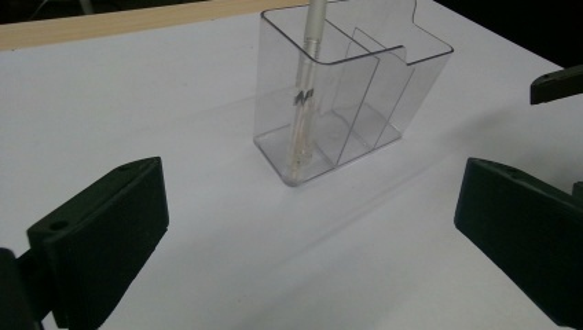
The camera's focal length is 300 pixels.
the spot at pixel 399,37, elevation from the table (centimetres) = 7.6
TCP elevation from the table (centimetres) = 9.3
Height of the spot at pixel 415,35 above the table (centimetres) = 8.3
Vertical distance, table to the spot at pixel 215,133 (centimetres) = 0.0
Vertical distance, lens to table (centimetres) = 17.7
